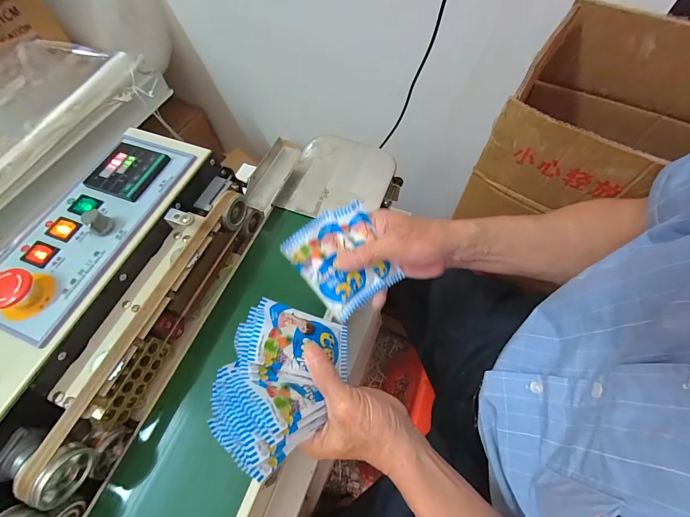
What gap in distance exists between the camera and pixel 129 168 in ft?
1.285

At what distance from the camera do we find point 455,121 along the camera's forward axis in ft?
2.665

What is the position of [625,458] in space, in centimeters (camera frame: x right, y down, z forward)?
(15.9, 11.4, 18.5)

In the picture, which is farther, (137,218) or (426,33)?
(426,33)

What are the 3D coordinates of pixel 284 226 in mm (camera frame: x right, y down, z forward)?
(-92, -50, 498)

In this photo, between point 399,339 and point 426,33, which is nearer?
point 426,33

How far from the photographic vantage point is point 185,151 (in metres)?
0.415

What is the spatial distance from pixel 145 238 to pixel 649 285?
0.458 m

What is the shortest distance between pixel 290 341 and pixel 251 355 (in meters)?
0.039

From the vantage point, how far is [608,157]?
1.220ft

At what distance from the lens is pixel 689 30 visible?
466mm

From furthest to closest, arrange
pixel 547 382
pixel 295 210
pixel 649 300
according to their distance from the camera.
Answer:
1. pixel 295 210
2. pixel 547 382
3. pixel 649 300

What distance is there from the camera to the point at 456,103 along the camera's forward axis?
2.541ft

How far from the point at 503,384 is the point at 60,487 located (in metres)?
0.423

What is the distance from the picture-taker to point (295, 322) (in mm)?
324

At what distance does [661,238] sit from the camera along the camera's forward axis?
0.858ft

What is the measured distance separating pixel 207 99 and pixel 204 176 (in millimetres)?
1202

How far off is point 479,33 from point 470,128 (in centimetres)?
22.3

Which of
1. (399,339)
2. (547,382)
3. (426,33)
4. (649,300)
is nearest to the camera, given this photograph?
(649,300)

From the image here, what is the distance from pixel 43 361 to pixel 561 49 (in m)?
0.836

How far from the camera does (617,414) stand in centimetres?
19.8

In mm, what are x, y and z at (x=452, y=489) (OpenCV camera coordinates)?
(91, 197, 278)

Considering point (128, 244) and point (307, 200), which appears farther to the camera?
point (307, 200)
